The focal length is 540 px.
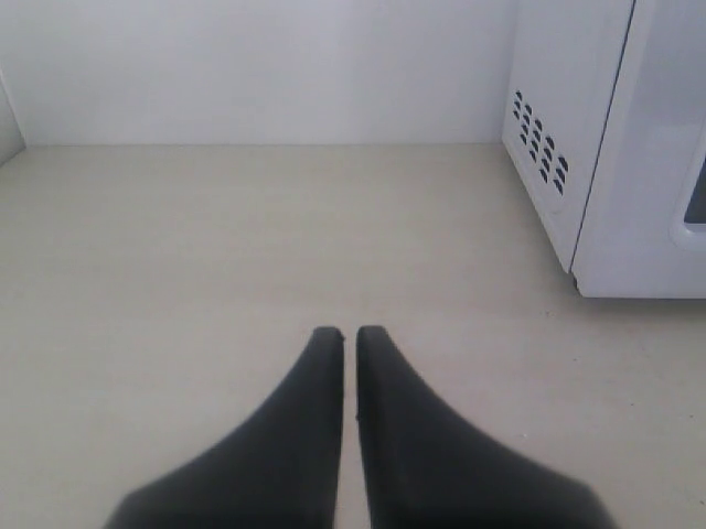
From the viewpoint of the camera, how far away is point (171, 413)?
32.9 centimetres

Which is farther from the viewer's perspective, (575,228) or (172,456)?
(575,228)

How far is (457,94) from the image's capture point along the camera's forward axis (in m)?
0.61

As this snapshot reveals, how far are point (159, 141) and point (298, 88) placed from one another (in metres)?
0.19

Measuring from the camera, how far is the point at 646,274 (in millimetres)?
361

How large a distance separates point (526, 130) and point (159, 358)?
38.7cm

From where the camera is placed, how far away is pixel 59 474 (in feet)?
0.97

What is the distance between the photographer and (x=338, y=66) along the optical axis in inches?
23.72

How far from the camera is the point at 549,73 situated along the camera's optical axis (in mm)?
464

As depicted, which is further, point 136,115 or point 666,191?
point 136,115

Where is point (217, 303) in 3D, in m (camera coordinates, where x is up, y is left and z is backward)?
(-0.049, 0.101, -0.414)

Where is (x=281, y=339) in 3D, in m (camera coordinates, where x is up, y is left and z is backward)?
(-0.070, 0.049, -0.382)

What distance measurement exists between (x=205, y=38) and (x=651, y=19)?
1.463ft

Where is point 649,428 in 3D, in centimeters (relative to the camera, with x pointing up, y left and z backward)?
(-10.8, -17.1, -31.4)

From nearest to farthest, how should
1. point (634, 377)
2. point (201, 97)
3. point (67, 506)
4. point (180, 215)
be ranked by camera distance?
point (67, 506) → point (634, 377) → point (180, 215) → point (201, 97)

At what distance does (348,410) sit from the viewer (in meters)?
0.33

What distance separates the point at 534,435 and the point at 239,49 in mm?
484

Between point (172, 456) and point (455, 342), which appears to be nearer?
point (172, 456)

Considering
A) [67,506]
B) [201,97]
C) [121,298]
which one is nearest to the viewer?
[67,506]

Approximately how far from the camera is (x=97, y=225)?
0.51 m

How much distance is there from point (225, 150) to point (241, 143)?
0.078ft

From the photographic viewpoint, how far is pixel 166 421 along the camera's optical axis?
0.32m

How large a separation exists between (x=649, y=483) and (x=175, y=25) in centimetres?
57.8
